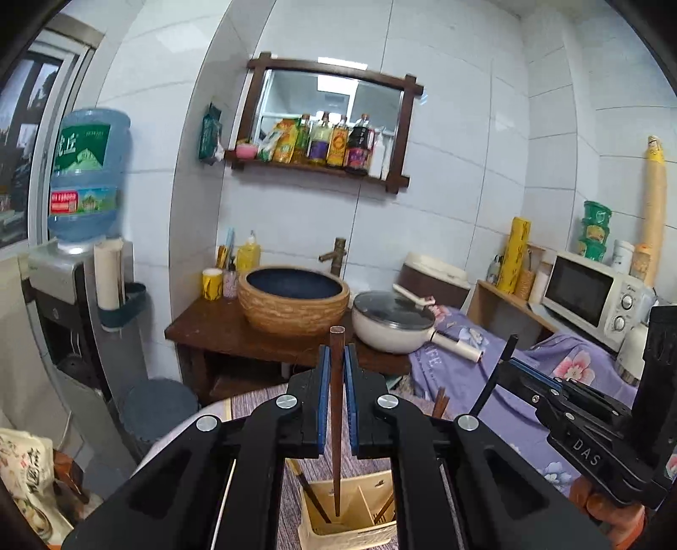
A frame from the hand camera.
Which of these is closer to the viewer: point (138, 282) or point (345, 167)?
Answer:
point (138, 282)
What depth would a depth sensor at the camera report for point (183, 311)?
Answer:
31.9 in
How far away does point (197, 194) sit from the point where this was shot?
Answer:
30.9 in
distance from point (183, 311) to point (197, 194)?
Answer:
16.6 in
